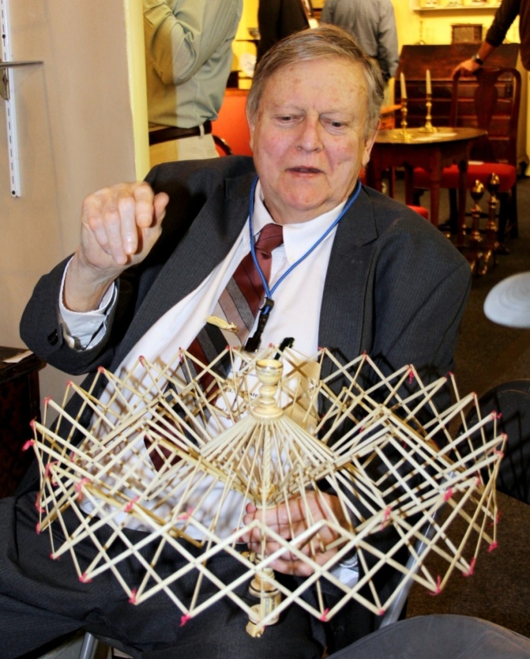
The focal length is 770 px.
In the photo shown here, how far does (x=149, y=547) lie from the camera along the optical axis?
1.05 meters

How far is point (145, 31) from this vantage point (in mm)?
2076

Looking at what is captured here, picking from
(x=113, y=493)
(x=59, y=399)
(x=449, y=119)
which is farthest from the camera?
(x=449, y=119)

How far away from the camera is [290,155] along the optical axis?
1.26m

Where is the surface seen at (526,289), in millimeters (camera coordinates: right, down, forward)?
(199, -30, 583)

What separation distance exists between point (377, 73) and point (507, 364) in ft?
6.86

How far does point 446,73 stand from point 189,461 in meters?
6.99

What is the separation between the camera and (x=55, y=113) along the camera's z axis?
5.87ft

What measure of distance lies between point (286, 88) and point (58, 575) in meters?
0.83

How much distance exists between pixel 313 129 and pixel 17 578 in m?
0.81

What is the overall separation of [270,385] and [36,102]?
4.57ft

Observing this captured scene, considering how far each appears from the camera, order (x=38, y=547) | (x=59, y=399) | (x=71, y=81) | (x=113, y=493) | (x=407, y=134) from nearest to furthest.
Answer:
(x=113, y=493), (x=38, y=547), (x=71, y=81), (x=59, y=399), (x=407, y=134)

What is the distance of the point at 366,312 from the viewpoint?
1.16m

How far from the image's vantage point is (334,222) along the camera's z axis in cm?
126

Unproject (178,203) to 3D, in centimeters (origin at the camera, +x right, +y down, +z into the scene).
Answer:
(-16, -23, 138)

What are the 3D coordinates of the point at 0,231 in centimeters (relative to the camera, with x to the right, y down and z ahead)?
(-70, -26, 202)

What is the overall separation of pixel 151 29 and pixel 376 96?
102 cm

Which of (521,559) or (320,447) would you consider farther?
(521,559)

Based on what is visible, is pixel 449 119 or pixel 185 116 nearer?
pixel 185 116

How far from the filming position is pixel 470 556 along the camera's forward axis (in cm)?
196

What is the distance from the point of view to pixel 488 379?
296 centimetres

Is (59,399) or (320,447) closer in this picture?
(320,447)

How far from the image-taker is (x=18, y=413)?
1.74 metres
